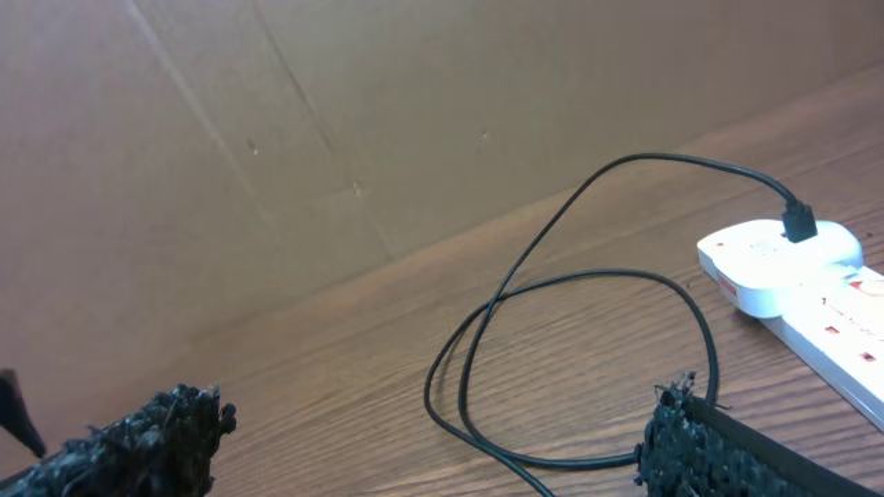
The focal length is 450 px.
Along the gripper's pointing direction, the white adapter located at x=803, y=285 lies ahead of the fingertips by 15.6 centimetres.
In the left-right direction, the white adapter located at x=803, y=285 is displaced from the claw by 21.2 centimetres to the right.
